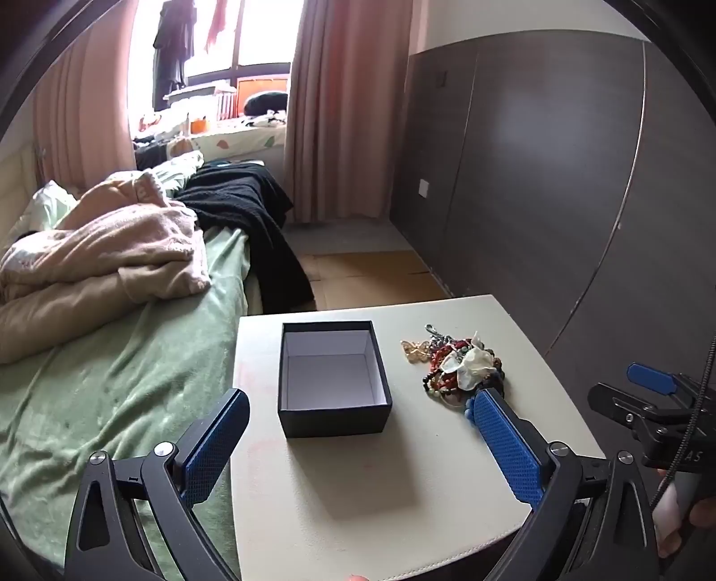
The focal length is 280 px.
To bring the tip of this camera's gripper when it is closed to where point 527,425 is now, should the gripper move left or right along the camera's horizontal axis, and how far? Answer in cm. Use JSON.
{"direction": "right", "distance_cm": 5.7}

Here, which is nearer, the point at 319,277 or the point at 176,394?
the point at 176,394

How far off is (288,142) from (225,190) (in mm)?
630

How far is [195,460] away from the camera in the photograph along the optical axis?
0.061m

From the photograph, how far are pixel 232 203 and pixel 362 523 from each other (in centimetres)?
73.4

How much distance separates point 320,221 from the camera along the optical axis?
169.5cm

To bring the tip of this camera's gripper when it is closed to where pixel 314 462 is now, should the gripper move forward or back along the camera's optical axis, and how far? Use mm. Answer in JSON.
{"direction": "forward", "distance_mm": 106}

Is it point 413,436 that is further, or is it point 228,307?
point 228,307

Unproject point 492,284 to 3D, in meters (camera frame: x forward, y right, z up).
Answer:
(0.916, 0.481, 0.093)

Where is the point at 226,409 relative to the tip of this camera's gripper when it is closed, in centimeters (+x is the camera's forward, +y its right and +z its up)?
(-4.6, -4.7, 0.0)

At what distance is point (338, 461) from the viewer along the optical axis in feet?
0.788

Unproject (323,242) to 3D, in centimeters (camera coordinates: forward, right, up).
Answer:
(150.2, -20.4, 37.9)

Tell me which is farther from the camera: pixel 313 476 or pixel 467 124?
pixel 467 124

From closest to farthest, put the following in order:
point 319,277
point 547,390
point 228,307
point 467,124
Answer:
point 547,390, point 228,307, point 467,124, point 319,277

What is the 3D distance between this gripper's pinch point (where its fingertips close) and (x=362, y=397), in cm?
18.0

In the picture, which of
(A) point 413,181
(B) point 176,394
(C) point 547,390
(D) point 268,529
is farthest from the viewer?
(A) point 413,181

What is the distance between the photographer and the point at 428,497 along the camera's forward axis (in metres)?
0.214

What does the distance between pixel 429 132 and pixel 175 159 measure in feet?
4.251

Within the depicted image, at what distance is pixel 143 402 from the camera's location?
0.242m

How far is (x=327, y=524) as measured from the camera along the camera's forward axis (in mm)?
189

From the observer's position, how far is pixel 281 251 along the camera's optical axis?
2.751ft

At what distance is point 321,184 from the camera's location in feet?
4.793

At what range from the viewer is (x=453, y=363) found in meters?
0.310

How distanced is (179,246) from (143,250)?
72 millimetres

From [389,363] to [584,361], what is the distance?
60.0 centimetres

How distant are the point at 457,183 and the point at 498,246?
1.203 feet

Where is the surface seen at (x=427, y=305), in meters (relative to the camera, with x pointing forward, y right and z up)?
(0.439, 0.109, 0.008)
